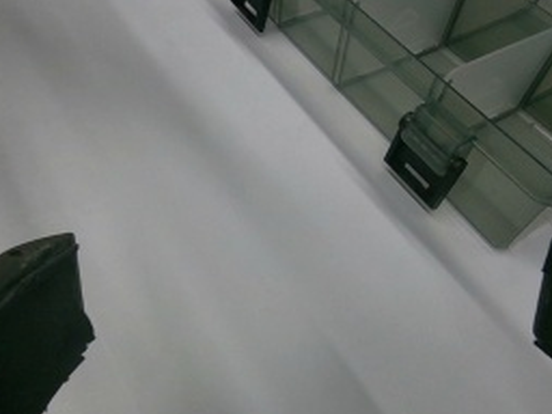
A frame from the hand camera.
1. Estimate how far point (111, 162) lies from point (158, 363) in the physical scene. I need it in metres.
0.080
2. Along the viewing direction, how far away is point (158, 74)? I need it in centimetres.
20.5
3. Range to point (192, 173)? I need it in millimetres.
175
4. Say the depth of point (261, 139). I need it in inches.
7.4
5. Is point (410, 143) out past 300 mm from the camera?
nope
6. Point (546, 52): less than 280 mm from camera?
yep
